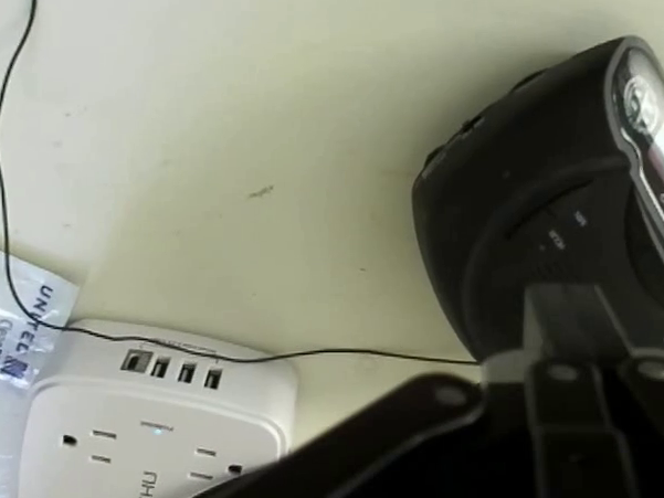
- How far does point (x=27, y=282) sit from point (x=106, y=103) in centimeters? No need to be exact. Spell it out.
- Eight centimetres
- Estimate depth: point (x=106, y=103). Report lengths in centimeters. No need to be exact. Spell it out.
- Twenty-nine centimetres
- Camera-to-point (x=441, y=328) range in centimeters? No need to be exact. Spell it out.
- Thirty-three centimetres
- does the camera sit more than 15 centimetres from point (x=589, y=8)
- Yes
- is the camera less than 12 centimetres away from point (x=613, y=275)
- No
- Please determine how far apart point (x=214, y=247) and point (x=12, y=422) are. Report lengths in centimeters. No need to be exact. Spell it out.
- Thirteen centimetres
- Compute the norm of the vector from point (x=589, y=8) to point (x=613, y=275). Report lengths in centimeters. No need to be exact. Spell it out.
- Nine centimetres
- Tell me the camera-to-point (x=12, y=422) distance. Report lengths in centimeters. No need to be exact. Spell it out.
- Thirty-seven centimetres
